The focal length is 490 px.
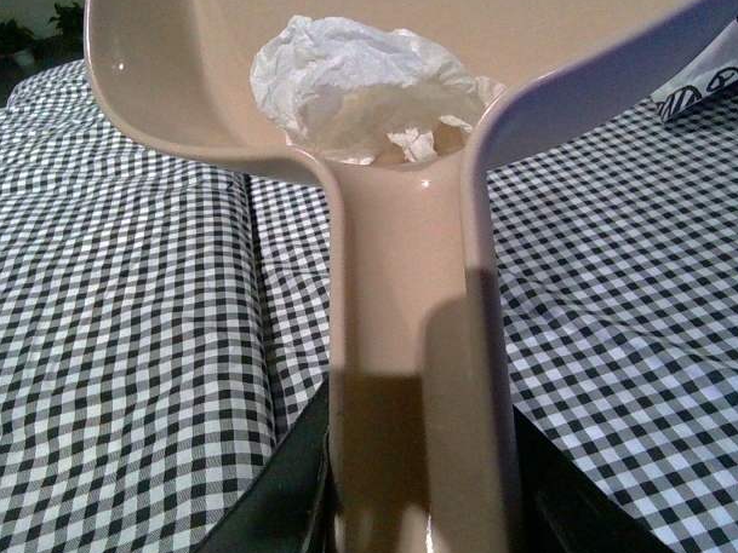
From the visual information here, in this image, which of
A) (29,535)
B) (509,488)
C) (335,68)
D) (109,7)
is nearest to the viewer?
(509,488)

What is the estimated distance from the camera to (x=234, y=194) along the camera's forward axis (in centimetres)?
67.5

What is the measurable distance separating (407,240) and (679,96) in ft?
2.542

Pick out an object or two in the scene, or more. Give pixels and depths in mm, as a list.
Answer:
- trash (358, 90): 132 mm
- checked bedsheet (110, 328): 473 mm
- beige dustpan (195, 73): 201 mm

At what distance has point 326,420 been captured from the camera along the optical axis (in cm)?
8.2

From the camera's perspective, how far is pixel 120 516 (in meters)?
0.336

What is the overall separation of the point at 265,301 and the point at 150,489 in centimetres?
27.0

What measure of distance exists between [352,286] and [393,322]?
10mm

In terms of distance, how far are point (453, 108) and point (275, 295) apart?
1.550ft

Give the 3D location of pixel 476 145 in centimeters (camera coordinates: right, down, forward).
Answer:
(1.9, -2.3, 8.4)

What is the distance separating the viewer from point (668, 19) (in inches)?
3.31

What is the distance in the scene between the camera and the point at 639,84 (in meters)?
0.099

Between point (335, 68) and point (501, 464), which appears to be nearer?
point (501, 464)

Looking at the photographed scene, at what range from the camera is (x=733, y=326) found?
44.4 centimetres

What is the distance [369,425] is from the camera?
7.7 cm

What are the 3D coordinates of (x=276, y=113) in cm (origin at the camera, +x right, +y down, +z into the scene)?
(-3.0, -5.2, 15.5)

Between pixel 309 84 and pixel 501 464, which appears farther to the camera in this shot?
pixel 309 84

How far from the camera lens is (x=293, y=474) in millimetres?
68
